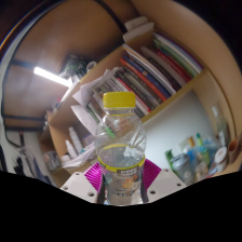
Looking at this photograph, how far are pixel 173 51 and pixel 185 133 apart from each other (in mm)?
578

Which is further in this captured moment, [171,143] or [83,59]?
[171,143]

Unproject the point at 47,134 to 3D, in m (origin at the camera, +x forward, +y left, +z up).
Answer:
(0.692, 0.725, -0.137)

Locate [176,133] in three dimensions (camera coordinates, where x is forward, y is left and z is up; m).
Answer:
(0.627, -0.419, -0.099)

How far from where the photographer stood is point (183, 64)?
32.8 centimetres

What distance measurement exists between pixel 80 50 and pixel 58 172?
1.10 metres

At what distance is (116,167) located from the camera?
8.2 centimetres

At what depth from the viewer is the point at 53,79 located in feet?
1.42

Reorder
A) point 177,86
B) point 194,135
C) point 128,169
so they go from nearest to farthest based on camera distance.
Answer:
point 128,169
point 177,86
point 194,135

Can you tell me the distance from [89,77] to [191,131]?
80.3cm

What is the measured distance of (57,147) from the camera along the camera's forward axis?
558 mm

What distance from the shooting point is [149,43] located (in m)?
0.39

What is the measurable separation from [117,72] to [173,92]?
283mm

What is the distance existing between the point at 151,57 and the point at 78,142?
712mm

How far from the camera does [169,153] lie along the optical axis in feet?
1.50

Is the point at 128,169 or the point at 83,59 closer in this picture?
the point at 128,169

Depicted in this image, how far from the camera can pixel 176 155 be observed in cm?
61.6

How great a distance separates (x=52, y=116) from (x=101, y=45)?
1.998 feet

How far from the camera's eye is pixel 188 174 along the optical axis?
1.034ft

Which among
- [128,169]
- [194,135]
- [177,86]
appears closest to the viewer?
[128,169]

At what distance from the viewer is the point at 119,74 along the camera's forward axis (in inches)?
16.92

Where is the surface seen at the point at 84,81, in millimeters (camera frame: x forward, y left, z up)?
(468, 206, 218)
